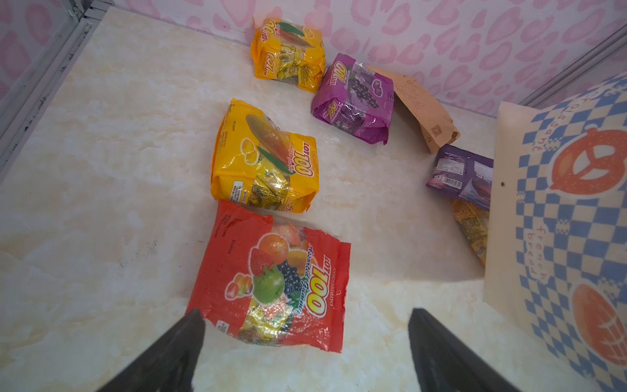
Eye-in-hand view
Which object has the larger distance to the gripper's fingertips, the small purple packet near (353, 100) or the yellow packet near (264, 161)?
The small purple packet.
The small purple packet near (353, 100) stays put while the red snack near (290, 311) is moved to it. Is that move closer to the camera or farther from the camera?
Farther.
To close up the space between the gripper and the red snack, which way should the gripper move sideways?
Left.
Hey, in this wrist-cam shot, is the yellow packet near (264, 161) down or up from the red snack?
Up.
